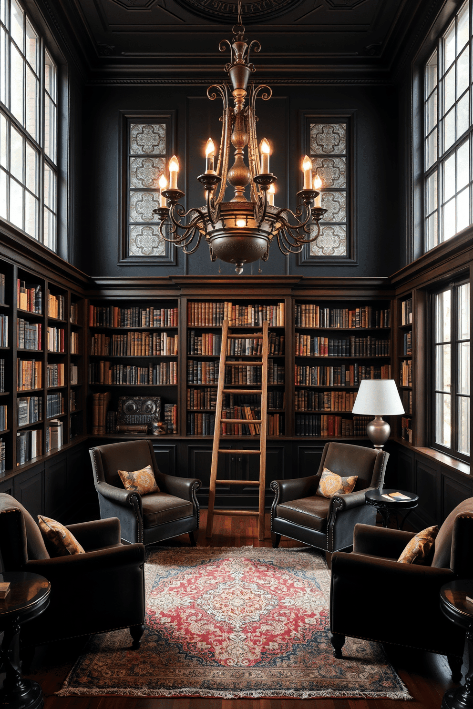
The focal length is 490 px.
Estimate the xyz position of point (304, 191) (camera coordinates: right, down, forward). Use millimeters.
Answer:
(349, -835, 2508)

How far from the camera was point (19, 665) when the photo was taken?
2256mm

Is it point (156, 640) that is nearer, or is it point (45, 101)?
point (156, 640)

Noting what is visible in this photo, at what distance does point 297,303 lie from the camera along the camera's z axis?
215 inches

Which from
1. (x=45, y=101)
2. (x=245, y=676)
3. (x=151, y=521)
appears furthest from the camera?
(x=45, y=101)

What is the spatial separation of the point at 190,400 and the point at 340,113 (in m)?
3.68

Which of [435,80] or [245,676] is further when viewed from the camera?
[435,80]

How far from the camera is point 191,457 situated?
5.31m

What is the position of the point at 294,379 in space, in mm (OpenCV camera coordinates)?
(630, 272, 5312)

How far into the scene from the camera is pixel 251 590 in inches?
132

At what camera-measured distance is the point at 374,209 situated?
220 inches

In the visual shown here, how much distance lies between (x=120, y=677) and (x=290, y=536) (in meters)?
1.85

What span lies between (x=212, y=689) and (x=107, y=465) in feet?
7.35

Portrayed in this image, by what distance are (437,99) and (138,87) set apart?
3245 mm

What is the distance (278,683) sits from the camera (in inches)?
94.6

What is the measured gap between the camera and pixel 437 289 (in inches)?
181

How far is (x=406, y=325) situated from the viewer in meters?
5.06

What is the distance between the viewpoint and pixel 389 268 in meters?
5.54

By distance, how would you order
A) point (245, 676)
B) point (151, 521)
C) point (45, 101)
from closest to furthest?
point (245, 676) → point (151, 521) → point (45, 101)

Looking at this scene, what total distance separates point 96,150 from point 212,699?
5386 millimetres

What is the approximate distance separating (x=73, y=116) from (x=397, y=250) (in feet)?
12.6

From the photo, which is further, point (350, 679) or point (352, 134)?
point (352, 134)

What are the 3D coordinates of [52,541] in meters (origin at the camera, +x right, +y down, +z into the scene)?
(-0.99, 1.00, 2.61)
